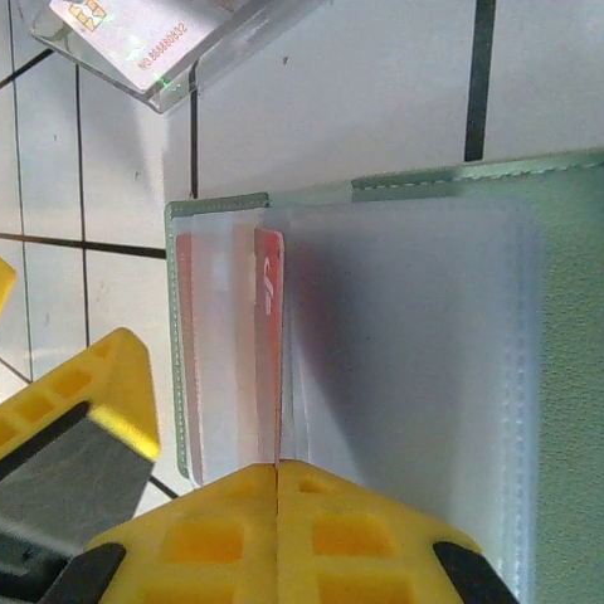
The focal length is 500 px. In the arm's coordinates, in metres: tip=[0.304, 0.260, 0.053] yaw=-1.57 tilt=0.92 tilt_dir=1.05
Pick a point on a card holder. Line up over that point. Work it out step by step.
Card holder: at (428, 315)
Going straight down, the gripper lands at: (391, 445)
Offset right in the image ≈ 0.011 m
Offset up in the image ≈ 0.031 m
Image right, in the arm's axes = (cos(yaw), sin(yaw)) = (cos(-1.57), sin(-1.57)) = (0.001, -1.000)
Image up, in the arm's axes = (-sin(yaw), cos(yaw)) = (1.000, 0.001)
Move = offset right * image right + offset up * image up = 0.011 * (0.001, -1.000) + 0.031 * (1.000, 0.001) = (0.031, -0.011) m
Goal = tip + move = (0.304, 0.260) + (0.031, -0.011) = (0.335, 0.249) m
Length of the move = sqrt(0.031^2 + (-0.011)^2) = 0.033 m
Lined up before moving (within 0.02 m)? 0.033 >= 0.02, so no
